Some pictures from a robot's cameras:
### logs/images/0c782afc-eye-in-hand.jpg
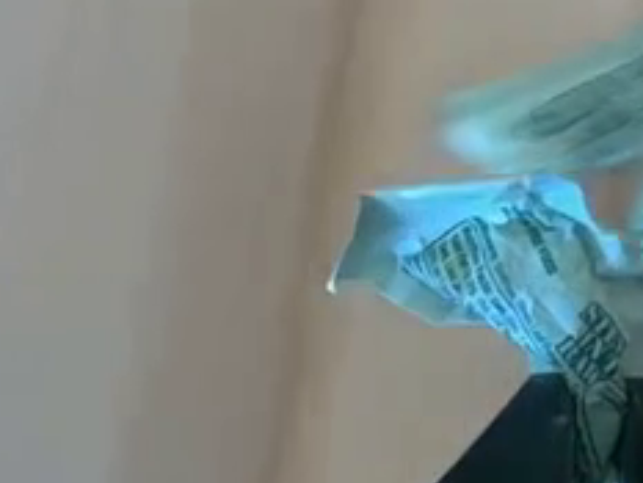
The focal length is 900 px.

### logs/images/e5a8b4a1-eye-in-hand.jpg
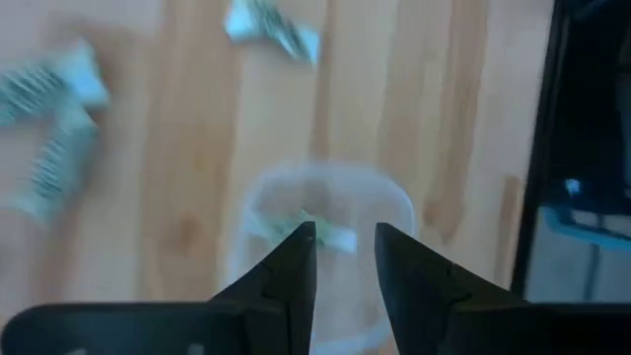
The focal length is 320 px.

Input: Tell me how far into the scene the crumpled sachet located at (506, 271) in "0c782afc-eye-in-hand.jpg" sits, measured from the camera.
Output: The depth is 0.111 metres.
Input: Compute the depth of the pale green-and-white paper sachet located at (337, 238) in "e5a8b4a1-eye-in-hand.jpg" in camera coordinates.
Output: About 0.201 metres.
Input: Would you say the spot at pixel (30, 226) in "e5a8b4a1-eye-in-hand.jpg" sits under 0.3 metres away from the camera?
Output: yes
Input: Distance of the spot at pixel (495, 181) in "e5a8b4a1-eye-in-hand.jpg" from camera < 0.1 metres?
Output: no
